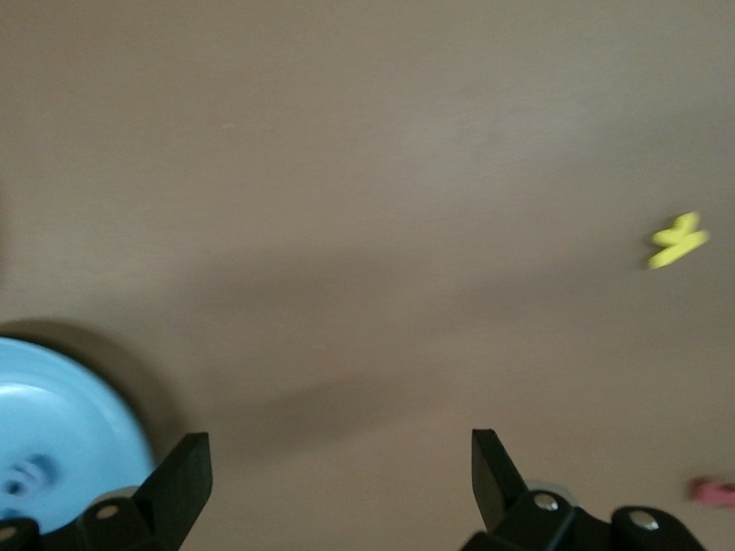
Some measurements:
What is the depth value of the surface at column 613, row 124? 27.4 cm
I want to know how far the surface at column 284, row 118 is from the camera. 26.9 cm
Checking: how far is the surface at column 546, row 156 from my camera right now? 27.6 cm
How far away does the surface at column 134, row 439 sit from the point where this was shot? 26.8 cm
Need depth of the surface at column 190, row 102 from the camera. 26.7 cm
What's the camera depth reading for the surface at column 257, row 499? 30.3 cm
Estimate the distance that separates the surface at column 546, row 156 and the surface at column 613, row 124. 4.6 cm
